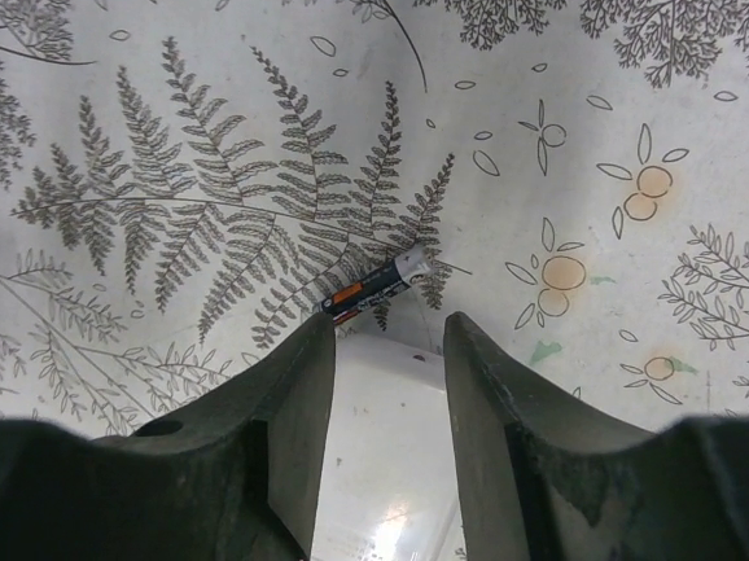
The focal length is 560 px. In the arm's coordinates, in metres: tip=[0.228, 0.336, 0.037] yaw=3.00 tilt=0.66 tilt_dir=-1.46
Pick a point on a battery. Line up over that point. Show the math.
Battery: pixel (407, 268)
Where the gripper would land: (405, 295)
Offset right in the image ≈ 0.001 m
Offset up in the image ≈ 0.009 m
Image right, in the arm's axes = (cos(yaw), sin(yaw)) = (cos(3.00), sin(3.00)) = (-0.990, 0.141)
Image up, in the arm's axes = (-sin(yaw), cos(yaw)) = (-0.141, -0.990)
Move = offset right × image right + offset up × image up = 0.001 × (-0.990, 0.141) + 0.009 × (-0.141, -0.990) = (-0.002, -0.009) m
Goal = tip + move = (0.228, 0.336) + (-0.002, -0.009) = (0.226, 0.327) m
Distance to move = √((-0.002)² + (-0.009)²) = 0.009 m
Lined up already (within 0.02 m)? 0.009 < 0.02, so yes
